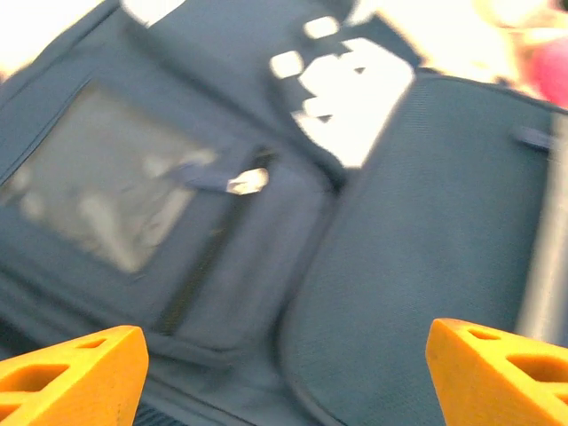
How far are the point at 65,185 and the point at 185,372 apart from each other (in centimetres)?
10.9

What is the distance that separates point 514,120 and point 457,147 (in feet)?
0.18

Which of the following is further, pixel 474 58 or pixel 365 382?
pixel 474 58

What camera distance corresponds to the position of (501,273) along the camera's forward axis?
189mm

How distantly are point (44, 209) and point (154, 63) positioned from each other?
10.2 cm

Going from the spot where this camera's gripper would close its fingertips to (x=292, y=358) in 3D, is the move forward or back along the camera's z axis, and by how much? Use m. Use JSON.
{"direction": "forward", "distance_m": 0.057}

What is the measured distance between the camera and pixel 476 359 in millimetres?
72

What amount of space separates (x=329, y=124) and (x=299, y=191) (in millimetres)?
51

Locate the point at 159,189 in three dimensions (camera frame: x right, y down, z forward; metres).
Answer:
(-0.064, -0.011, 0.182)

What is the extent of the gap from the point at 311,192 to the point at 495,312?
0.12 meters

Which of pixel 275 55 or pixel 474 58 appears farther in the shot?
pixel 474 58

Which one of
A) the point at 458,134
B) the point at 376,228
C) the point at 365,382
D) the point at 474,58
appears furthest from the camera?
the point at 474,58

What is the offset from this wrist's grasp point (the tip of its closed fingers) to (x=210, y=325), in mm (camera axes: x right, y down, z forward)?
(-32, 17, 62)

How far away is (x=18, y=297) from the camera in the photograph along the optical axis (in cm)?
15.4

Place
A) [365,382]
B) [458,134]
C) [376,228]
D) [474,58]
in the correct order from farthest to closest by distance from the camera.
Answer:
1. [474,58]
2. [458,134]
3. [376,228]
4. [365,382]

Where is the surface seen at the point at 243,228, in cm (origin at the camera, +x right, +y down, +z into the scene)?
(-1.9, 0.9, 17.9)

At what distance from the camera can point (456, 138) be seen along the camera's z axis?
0.23 meters

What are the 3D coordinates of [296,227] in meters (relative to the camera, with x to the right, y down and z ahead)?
(0.009, 0.009, 0.185)

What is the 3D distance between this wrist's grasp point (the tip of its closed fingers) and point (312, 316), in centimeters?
6.9

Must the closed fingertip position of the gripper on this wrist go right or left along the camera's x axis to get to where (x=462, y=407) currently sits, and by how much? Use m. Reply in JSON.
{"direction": "right", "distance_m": 0.041}

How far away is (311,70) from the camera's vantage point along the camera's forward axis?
22.9 centimetres

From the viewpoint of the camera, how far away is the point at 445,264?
7.26 inches

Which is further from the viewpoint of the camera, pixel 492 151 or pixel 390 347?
pixel 492 151

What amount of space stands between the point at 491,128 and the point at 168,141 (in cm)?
21.6

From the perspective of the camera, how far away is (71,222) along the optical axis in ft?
0.55

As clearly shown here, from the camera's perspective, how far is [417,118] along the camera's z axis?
0.24 meters

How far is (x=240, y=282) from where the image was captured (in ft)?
0.54
